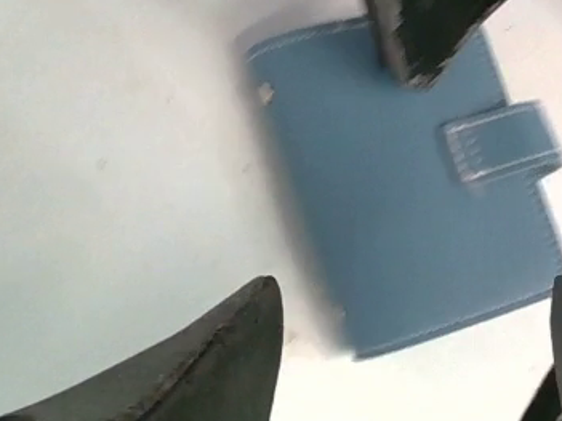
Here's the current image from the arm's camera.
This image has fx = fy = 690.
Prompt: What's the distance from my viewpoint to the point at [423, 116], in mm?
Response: 212

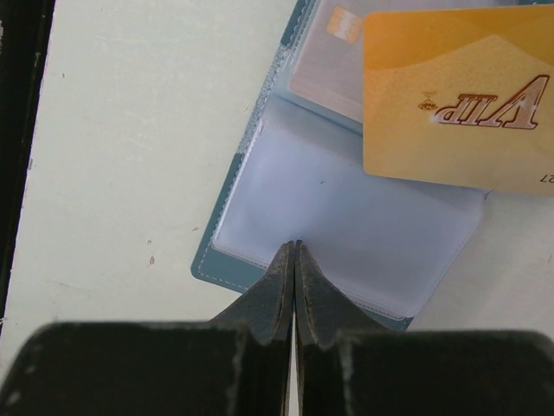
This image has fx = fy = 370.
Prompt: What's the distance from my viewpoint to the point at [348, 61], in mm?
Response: 126

